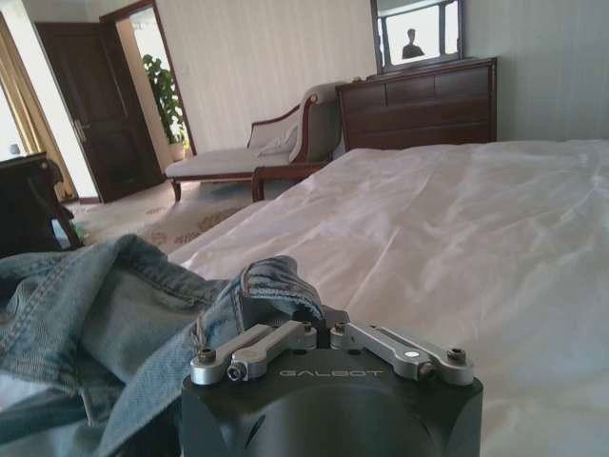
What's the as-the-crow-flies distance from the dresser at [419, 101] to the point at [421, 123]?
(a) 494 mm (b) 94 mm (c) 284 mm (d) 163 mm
(d)
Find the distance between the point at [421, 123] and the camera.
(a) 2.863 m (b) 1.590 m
(a)
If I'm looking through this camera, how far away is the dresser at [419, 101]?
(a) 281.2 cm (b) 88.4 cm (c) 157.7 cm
(a)
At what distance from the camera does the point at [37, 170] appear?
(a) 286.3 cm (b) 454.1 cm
(a)
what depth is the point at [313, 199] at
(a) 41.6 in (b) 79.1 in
(a)
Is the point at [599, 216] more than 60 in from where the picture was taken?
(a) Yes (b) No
(b)
